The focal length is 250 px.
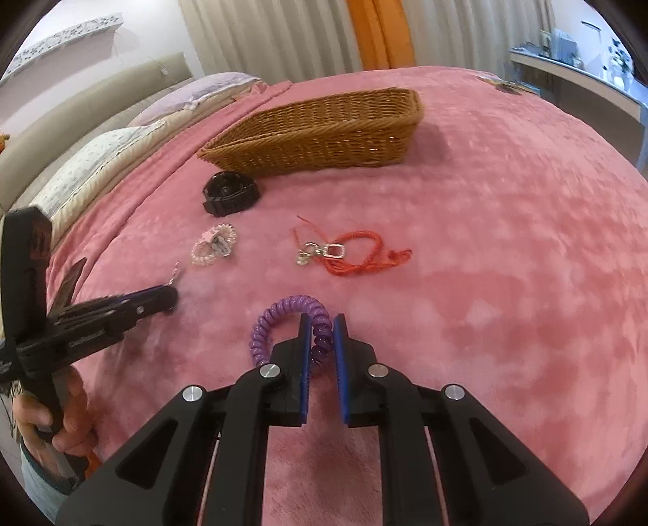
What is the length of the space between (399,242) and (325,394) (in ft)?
0.37

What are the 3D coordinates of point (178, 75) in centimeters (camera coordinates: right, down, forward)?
(-100.8, -130.9, 114.8)

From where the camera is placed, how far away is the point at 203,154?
0.907 feet

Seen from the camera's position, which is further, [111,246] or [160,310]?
[111,246]

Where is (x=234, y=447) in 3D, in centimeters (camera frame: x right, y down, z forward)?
(-2.2, 4.6, 4.7)

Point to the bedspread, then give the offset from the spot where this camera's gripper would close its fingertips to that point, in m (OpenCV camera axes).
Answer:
(506, 242), offset (0.132, -0.051, 0.017)

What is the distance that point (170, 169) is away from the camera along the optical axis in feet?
1.62

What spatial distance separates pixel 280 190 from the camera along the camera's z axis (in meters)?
0.27

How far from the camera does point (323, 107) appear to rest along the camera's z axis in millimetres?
349

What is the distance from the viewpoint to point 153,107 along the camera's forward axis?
77.8 cm

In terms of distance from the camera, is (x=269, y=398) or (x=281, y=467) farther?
(x=281, y=467)

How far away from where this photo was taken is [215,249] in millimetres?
215

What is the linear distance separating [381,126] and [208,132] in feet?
2.26

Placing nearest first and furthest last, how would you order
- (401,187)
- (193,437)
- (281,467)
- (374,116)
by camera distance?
1. (193,437)
2. (281,467)
3. (401,187)
4. (374,116)

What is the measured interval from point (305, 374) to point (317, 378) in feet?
0.16

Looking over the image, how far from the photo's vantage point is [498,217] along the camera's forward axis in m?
0.16

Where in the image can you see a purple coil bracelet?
(283, 320)

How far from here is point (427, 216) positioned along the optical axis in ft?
0.61

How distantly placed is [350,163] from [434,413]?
0.25 metres
